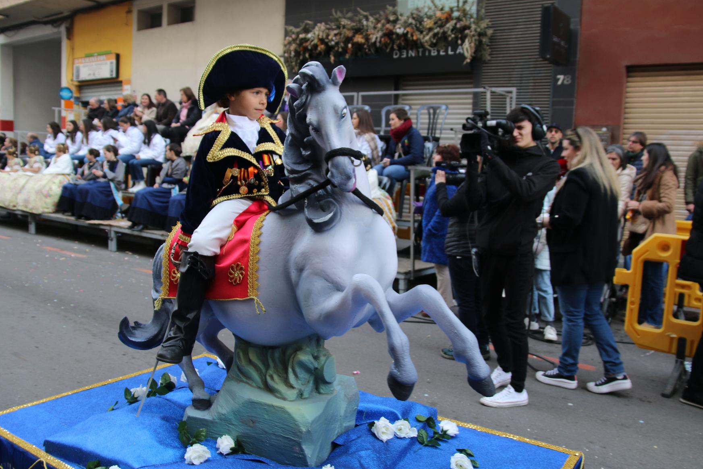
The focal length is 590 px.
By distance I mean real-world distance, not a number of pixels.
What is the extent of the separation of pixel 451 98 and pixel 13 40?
17.5m

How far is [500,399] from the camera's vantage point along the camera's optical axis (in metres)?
4.28

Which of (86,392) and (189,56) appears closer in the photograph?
(86,392)

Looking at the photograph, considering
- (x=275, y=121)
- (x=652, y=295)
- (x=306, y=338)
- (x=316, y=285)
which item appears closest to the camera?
(x=316, y=285)

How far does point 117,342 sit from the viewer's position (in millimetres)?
5428

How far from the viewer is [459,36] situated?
1084 cm

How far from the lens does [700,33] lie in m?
8.65

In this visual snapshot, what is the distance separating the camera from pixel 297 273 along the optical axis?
8.32 ft

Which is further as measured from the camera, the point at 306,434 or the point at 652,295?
the point at 652,295

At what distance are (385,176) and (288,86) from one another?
235 inches

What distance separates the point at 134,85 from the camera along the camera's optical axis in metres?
17.3

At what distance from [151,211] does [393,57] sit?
570 cm

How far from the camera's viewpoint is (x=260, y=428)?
109 inches

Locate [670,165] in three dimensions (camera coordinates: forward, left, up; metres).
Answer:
(6.04, -3.27, 0.70)

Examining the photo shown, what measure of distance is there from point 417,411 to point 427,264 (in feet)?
13.4

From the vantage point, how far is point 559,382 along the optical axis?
4.76 meters

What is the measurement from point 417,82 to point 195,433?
1015 centimetres

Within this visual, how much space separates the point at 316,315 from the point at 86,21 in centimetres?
1960

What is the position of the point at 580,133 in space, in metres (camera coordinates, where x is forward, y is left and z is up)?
(4.65, -1.81, 0.80)

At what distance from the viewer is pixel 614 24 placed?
9306 millimetres

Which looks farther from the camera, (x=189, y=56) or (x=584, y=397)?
(x=189, y=56)

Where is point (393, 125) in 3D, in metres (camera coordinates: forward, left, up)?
(8.34, -0.60, 1.55)

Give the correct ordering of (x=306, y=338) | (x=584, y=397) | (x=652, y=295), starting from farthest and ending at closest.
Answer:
1. (x=652, y=295)
2. (x=584, y=397)
3. (x=306, y=338)
